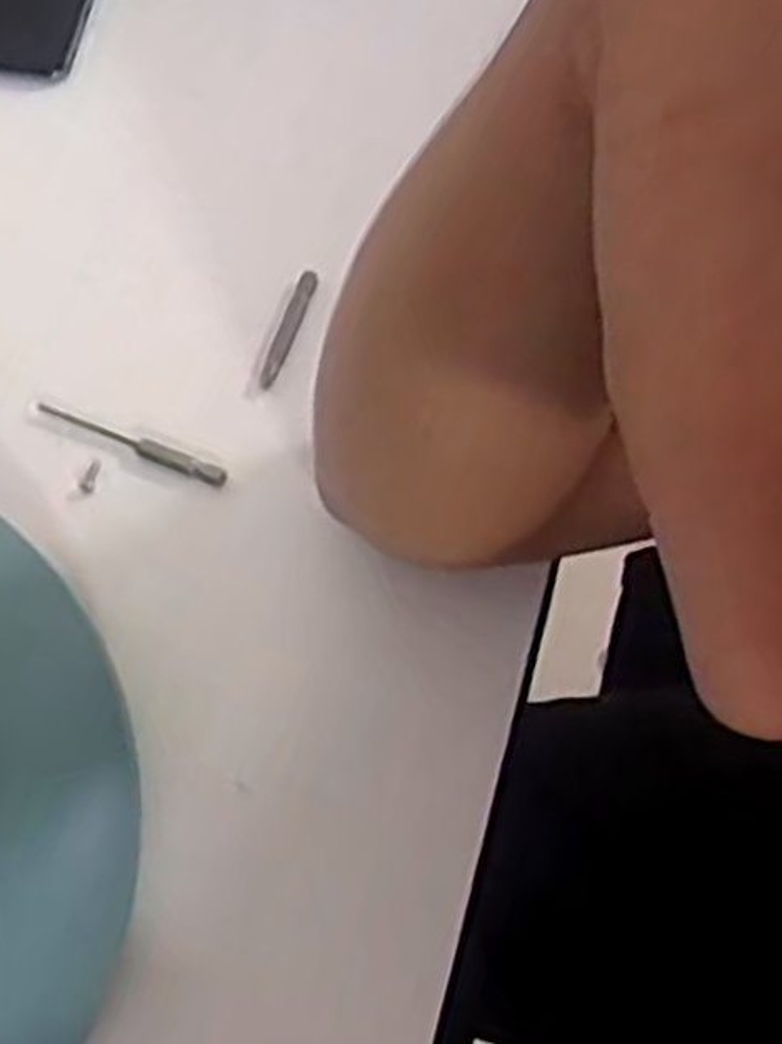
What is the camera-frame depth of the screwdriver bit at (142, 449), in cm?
43.7
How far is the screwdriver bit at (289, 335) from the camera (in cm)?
45.2
